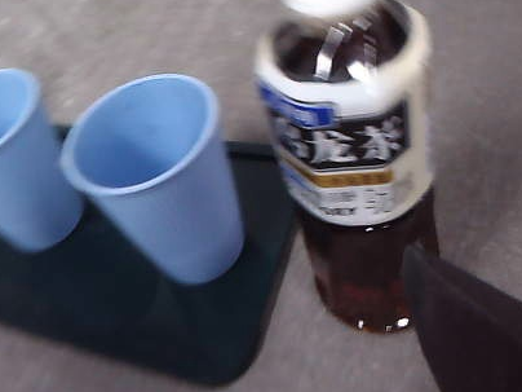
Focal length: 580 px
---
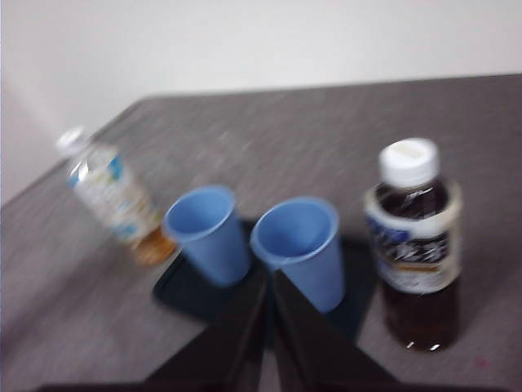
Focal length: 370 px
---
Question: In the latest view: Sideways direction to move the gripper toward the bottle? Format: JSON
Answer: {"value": "right"}

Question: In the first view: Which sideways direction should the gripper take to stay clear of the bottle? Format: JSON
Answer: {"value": "left"}

